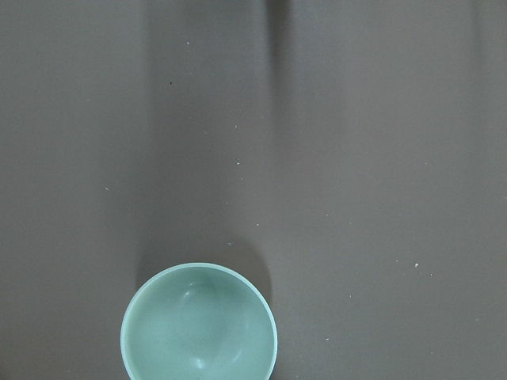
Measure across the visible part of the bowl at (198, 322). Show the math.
True size ~ 13.1 cm
Edge pixels: (123, 321), (274, 321)
Apparent size = 274 - 123 = 151 px
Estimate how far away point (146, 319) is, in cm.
34.0
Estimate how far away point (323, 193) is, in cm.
36.4
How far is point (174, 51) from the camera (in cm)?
36.7
